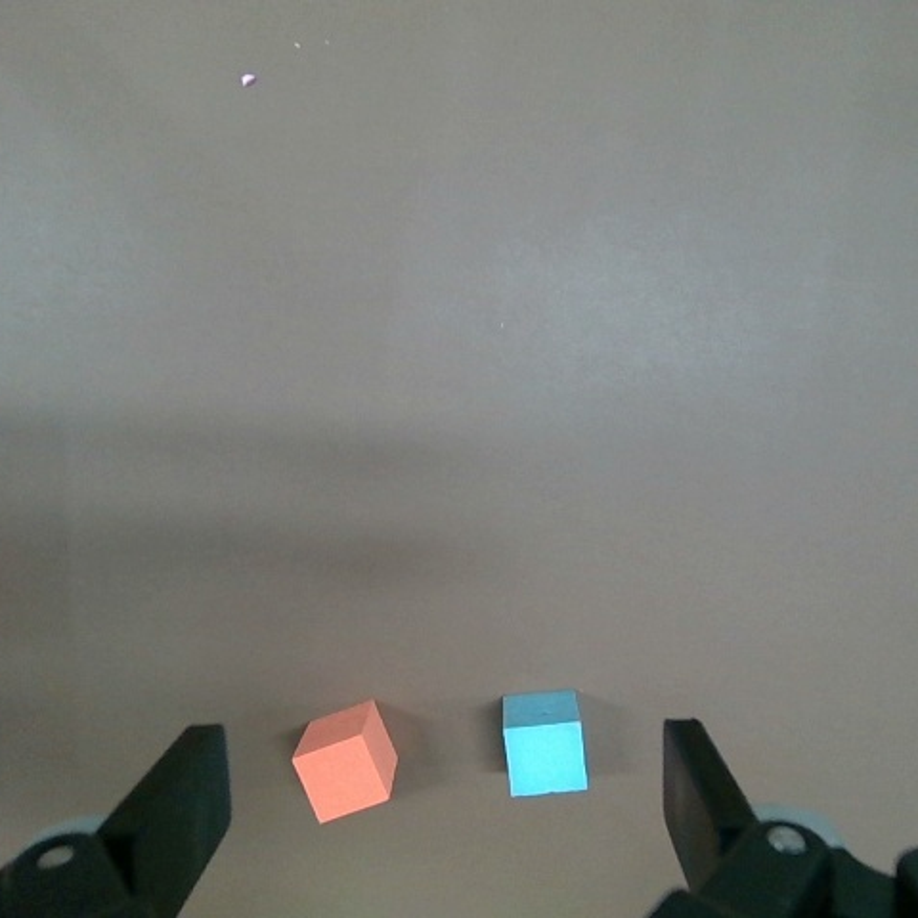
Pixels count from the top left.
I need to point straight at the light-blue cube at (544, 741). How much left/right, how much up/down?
Right: 0.052 m; down: 0.205 m
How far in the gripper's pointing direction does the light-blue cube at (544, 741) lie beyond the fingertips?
0.391 m
